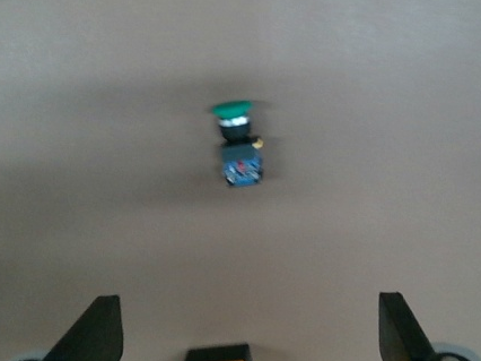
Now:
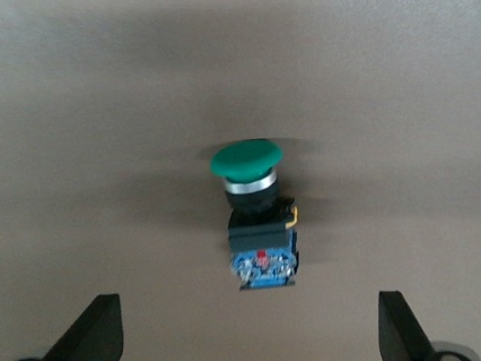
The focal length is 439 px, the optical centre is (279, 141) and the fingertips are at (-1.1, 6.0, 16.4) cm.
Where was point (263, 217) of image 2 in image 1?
[241, 140]
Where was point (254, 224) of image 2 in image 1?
[236, 144]
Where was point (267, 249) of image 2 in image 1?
[244, 161]
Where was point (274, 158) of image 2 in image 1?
[248, 106]
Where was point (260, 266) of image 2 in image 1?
[239, 172]
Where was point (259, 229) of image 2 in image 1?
[238, 147]
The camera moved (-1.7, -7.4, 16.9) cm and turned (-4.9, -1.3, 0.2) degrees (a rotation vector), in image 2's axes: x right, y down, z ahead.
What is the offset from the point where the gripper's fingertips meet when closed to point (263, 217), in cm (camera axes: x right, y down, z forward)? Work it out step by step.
Match in image 1: (241, 140)
Lens distortion: small
With the camera's turn undone = (241, 140) rotated by (4.9, 1.3, -0.2) degrees = (251, 103)
Shift in y = 103 − 217 = -114 px
Pixels from centre = 103 − 141 = -38 px
Depth = (focal length × move down − pixels from centre × move ahead) ÷ shift = (439 × (-7.4) − (-38) × 16.9) ÷ (-114) = (-3248.6 − (-642.2)) ÷ (-114) = -2606.4 ÷ (-114) = 22.9 cm
Right of the camera = (x − centre x) × depth ÷ focal length = (263 − 279) × 22.9 ÷ 439 = -0.8 cm
Down from the camera = (y − centre y) × depth ÷ focal length = (217 − 141) × 22.9 ÷ 439 = 4.0 cm
From the fingertips = (right, down, depth) − fingertips = (-0.8, 4.0, 22.9) − (-1.1, 6.0, 16.4) = (0.3, -2.0, 6.5) cm
Between the fingers? no
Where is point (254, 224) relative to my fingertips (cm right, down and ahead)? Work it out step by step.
Match in image 1: (236, 144)
Lens distortion: small
With the camera's turn undone = (236, 144) rotated by (4.9, 1.3, -0.2) degrees = (246, 107)
Shift in y = 107 − 224 = -117 px
Pixels from centre = 107 − 141 = -34 px
Depth = (focal length × move down − pixels from centre × move ahead) ÷ shift = (439 × (-7.4) − (-34) × 16.9) ÷ (-117) = (-3248.6 − (-574.6)) ÷ (-117) = -2674 ÷ (-117) = 22.9 cm
Right of the camera = (x − centre x) × depth ÷ focal length = (254 − 279) × 22.9 ÷ 439 = -1.3 cm
Down from the camera = (y − centre y) × depth ÷ focal length = (224 − 141) × 22.9 ÷ 439 = 4.3 cm
From the fingertips = (right, down, depth) − fingertips = (-1.3, 4.3, 22.9) − (-1.1, 6.0, 16.4) = (-0.2, -1.7, 6.5) cm
Between the fingers? no
